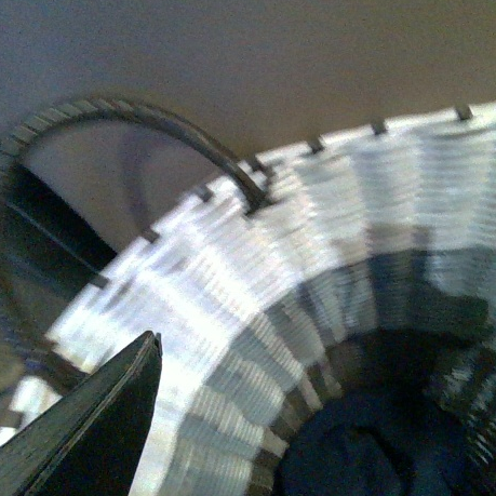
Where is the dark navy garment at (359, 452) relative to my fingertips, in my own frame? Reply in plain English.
Looks like 0.062 meters to the right, 0.332 meters down and 0.193 meters forward.
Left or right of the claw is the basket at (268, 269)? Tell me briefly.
My answer: left.
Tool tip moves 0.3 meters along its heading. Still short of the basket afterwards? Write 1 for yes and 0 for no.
0
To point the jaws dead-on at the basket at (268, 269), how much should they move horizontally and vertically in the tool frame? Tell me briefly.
Shift 0.023 meters to the left and 0.094 meters down.
